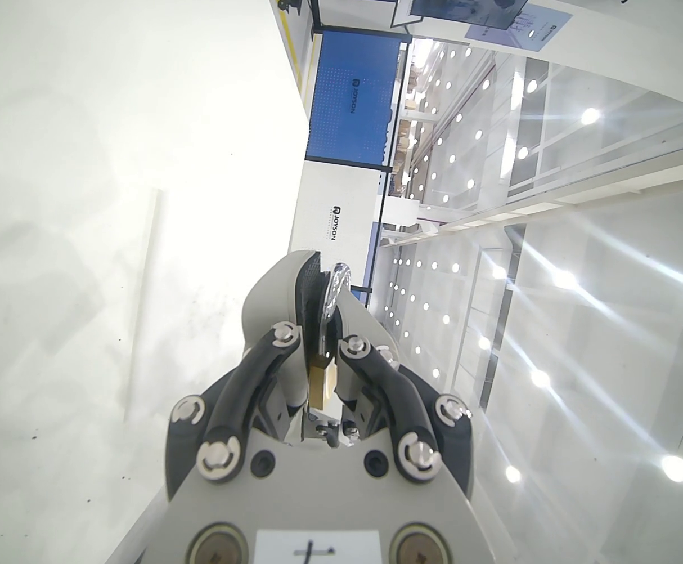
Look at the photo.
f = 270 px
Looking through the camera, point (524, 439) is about 621 cm away.
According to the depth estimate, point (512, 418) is 660 cm from the camera.
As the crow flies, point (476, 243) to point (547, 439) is 507 cm.
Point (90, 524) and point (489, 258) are 866 cm apart.
